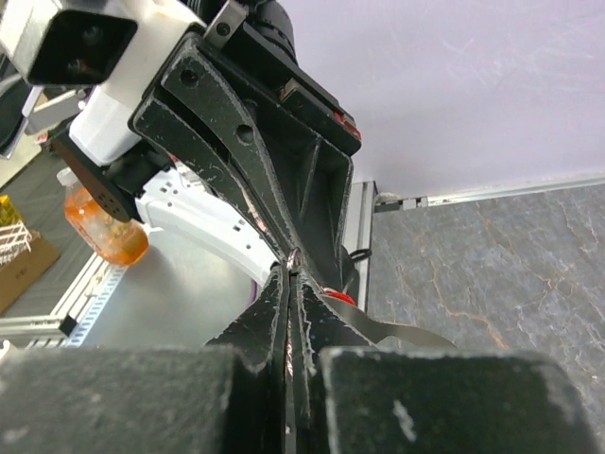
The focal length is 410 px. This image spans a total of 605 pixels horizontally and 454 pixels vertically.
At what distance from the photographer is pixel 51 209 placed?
305.3 cm

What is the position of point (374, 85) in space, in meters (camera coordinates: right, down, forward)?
(0.109, -0.214, 0.619)

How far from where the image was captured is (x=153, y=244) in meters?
0.804

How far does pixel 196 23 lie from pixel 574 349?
46.4 cm

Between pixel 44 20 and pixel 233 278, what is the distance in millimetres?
537

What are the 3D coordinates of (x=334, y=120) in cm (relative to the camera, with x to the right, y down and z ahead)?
(1.6, -5.3, 20.6)

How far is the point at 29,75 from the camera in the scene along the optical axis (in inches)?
6.32

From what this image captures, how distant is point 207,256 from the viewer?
28.48 inches

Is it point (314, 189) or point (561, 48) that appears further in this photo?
point (561, 48)

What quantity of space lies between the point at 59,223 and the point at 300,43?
2.823 m

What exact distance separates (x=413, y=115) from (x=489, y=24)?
156 mm

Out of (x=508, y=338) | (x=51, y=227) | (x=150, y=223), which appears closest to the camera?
(x=508, y=338)

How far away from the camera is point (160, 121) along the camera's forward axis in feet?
0.598

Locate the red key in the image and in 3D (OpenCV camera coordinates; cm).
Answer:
(339,296), at (1.6, 3.0, 17.5)

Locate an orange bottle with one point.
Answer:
(98, 227)

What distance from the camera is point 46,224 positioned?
9.432 ft

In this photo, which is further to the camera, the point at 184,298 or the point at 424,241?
the point at 184,298

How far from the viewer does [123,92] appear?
0.622 feet

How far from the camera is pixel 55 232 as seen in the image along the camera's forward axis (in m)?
2.751
